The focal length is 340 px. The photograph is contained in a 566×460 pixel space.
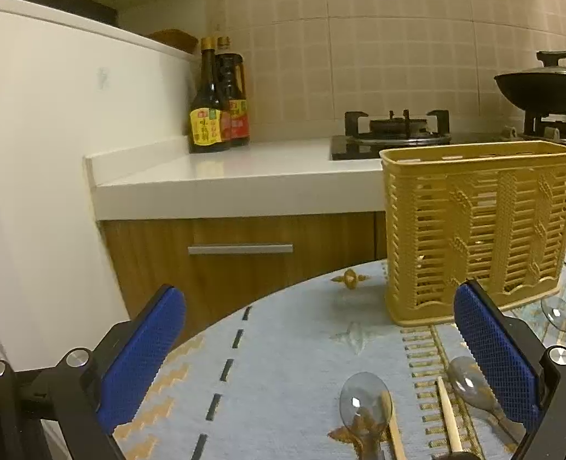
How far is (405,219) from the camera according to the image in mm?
244

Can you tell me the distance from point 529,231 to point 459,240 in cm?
7.0

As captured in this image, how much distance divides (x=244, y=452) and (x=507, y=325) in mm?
179

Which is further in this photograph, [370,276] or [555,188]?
[370,276]

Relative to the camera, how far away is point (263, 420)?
205 mm

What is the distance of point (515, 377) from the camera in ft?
0.202

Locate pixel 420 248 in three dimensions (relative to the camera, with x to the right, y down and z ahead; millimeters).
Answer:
(108, 17, 251)

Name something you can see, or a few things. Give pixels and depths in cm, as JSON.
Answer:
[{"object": "tan slatted utensil basket", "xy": [479, 230], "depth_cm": 23.5}, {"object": "kitchen counter", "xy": [238, 176], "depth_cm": 40.5}]

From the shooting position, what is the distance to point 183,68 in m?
0.732

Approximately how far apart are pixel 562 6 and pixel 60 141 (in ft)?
4.703

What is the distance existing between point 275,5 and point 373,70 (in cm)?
35.6

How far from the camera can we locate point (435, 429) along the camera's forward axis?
0.171 m

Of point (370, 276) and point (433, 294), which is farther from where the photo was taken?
point (370, 276)

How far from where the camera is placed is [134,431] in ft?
0.641

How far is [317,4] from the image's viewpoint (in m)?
0.816

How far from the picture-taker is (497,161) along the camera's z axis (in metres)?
0.212

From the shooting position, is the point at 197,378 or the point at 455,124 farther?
the point at 455,124

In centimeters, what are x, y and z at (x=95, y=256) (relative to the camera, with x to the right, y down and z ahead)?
(-28.0, 4.5, 44.7)
